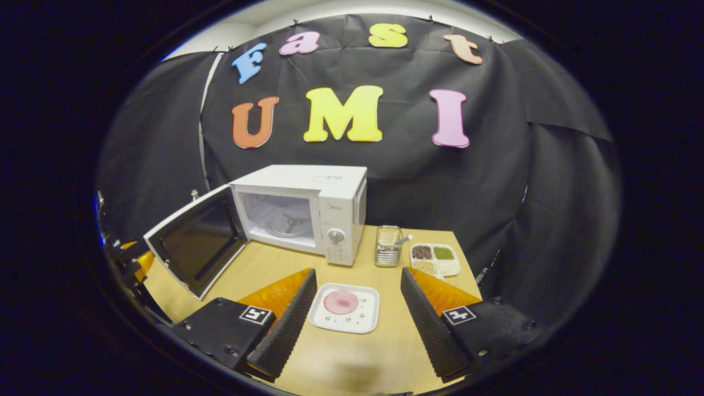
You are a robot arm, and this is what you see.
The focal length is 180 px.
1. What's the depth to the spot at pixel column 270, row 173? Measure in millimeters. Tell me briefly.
That's 609 mm.
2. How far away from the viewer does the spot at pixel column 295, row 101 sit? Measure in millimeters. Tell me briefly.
Depth: 658 mm.
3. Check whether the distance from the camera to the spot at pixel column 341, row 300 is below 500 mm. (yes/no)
Yes.
